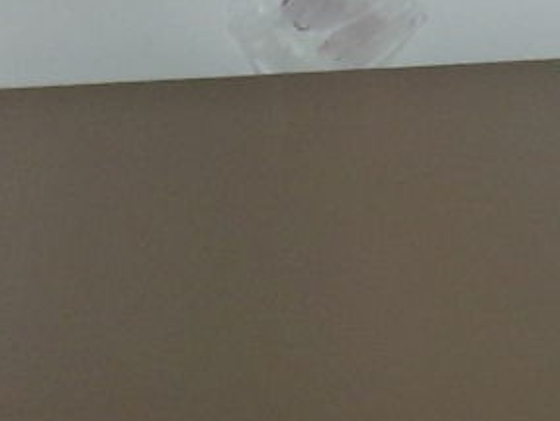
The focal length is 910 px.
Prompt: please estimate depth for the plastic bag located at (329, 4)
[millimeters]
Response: 563

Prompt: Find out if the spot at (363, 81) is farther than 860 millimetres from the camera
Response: Nope.

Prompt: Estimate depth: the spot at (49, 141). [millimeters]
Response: 447

